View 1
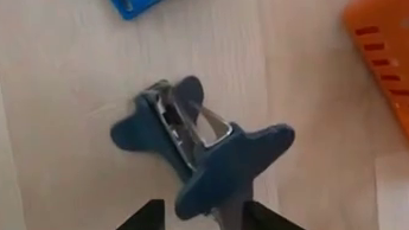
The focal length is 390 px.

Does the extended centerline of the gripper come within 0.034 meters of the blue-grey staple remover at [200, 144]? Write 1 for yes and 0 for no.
1

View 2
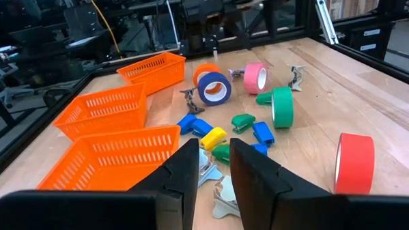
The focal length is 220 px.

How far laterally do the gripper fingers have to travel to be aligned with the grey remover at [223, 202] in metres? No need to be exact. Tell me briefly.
My estimate is 0.02 meters to the right.

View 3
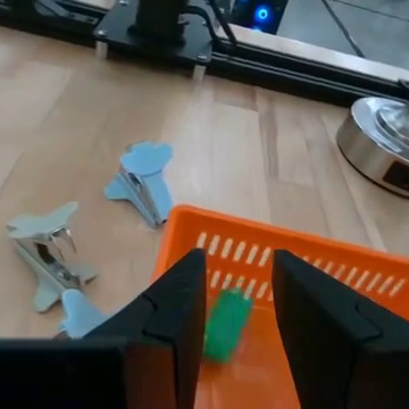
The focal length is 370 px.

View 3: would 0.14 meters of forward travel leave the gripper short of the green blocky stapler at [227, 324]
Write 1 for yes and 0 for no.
0

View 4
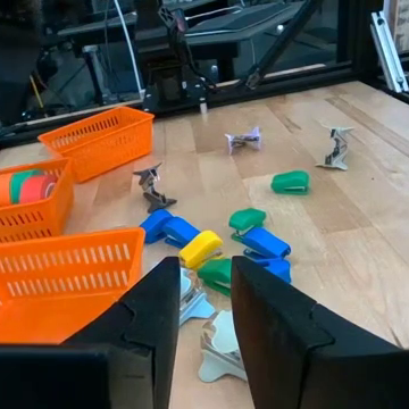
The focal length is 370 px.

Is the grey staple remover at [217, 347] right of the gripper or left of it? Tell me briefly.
Right!

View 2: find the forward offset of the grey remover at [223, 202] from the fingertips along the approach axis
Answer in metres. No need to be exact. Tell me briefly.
The grey remover at [223, 202]: 0.09 meters.

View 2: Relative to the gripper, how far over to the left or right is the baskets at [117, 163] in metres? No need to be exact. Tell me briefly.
I'd say 0.12 meters to the left.

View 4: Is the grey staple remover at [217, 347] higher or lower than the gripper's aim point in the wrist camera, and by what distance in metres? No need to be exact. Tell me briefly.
That's 0.09 meters down, gripper frame.

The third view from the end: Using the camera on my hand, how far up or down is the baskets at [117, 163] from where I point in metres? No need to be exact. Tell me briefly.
About 0.13 meters down.

